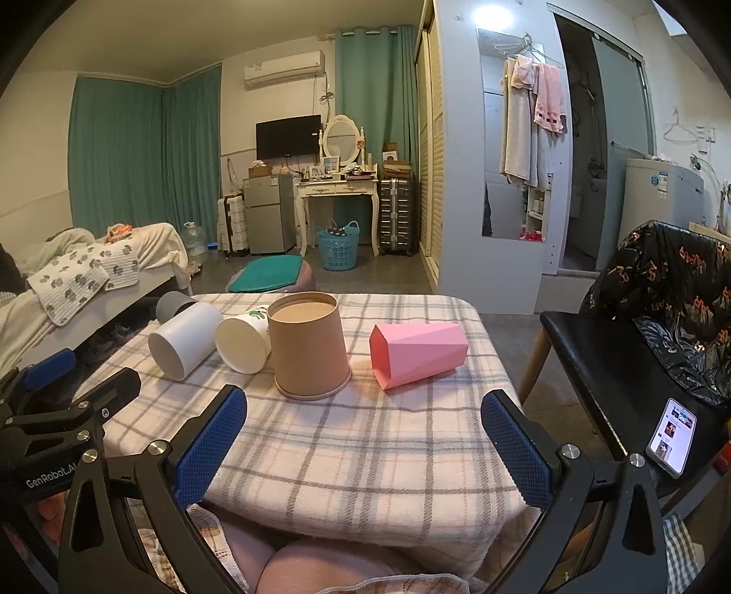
Would you say the spot at (454, 389) is behind the spot at (597, 214), depth-wise, from the camera's view?
No.
Is it the case that the spot at (275, 529) is closer to the camera than the spot at (283, 108)?
Yes.
Does the spot at (202, 469) or the spot at (377, 386) sit farther from the camera?
The spot at (377, 386).
If you measured straight from the spot at (377, 386) to the spot at (454, 389) with a ruler, what would you get? Roughly is fine.
83 mm.
